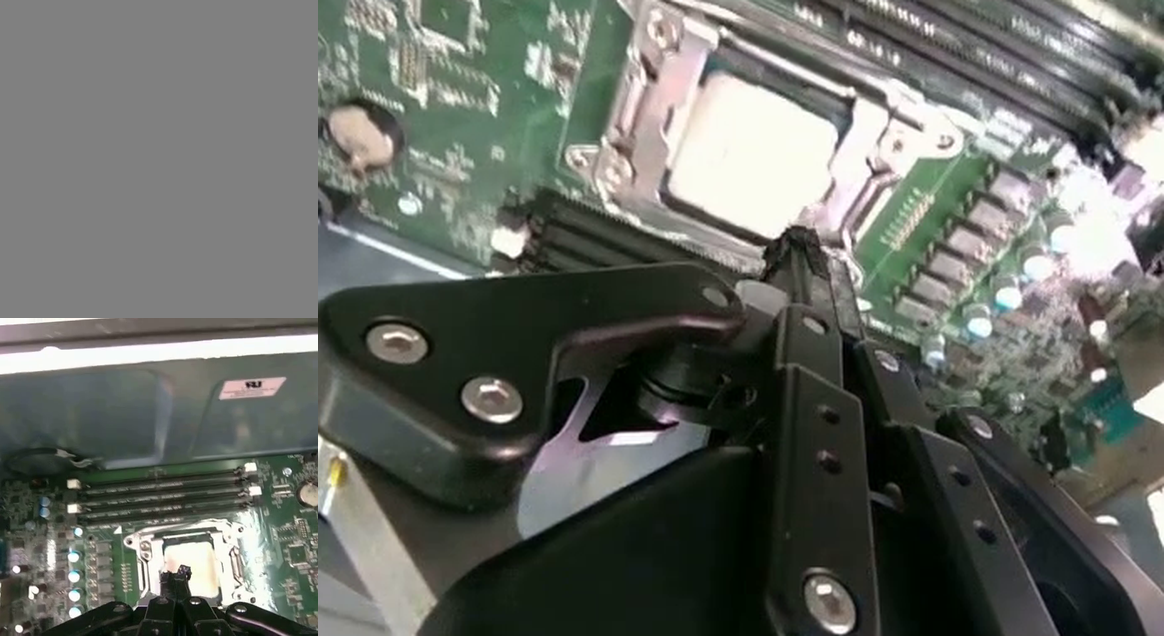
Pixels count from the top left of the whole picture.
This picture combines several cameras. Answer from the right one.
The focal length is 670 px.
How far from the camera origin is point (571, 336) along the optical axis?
0.296 feet

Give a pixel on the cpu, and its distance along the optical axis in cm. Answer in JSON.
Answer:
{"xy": [746, 153], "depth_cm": 18.9}

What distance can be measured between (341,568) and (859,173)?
0.15 meters

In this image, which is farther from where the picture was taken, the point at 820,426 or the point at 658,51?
the point at 658,51

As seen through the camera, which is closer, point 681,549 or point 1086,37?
point 681,549

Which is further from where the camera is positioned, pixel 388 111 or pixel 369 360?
pixel 388 111

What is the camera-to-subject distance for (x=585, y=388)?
3.92 inches

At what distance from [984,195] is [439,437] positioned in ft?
0.54

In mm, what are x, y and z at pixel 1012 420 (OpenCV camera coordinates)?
(107, 40, 257)

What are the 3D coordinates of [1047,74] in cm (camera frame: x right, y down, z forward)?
(7.8, -6.2, 16.6)

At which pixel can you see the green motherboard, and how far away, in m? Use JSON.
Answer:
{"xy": [427, 25], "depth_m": 0.189}

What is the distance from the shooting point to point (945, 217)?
201 millimetres

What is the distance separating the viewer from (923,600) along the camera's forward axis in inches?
3.11

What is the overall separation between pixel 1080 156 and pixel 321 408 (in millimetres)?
176

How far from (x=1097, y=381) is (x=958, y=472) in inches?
6.75

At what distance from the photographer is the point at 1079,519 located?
10.5cm

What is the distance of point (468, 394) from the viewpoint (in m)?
0.07

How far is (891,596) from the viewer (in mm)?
78

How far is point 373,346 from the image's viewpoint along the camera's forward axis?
0.241 ft

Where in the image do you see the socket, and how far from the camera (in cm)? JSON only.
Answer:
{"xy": [662, 74], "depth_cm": 18.0}
